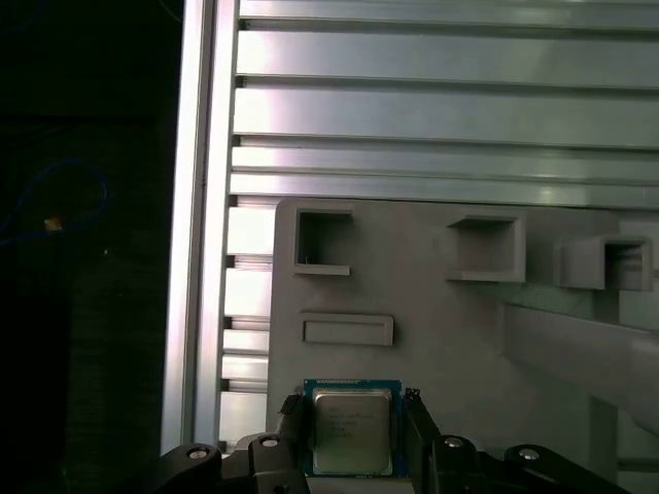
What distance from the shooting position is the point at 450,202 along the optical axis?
0.266 meters

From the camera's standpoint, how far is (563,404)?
0.251 meters

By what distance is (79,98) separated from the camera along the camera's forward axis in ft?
3.823

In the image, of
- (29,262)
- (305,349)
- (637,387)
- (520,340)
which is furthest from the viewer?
(29,262)

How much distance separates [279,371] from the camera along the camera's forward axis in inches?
10.04

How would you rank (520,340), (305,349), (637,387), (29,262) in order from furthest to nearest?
(29,262)
(305,349)
(520,340)
(637,387)

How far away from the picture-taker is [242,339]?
26.5 centimetres

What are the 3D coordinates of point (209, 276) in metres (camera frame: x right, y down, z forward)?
(-0.078, 0.016, 0.265)

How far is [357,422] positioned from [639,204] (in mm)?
242

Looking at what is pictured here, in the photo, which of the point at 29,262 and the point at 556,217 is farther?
the point at 29,262

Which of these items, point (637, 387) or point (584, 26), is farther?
point (584, 26)

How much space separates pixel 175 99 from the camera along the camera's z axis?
115.5 centimetres

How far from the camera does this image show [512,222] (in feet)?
0.731

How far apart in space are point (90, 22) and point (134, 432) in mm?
1182

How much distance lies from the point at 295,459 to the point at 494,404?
0.635ft

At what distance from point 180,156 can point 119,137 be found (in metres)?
1.059

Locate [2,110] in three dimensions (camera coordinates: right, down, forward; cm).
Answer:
(-94.7, -40.9, 116.5)

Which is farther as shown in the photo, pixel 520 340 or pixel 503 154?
pixel 503 154

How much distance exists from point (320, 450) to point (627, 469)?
0.753ft

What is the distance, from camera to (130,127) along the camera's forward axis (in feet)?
3.801

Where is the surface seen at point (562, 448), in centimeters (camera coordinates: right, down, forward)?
(14.5, 12.2, 25.0)

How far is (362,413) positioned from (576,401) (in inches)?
7.00

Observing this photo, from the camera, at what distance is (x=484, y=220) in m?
0.227
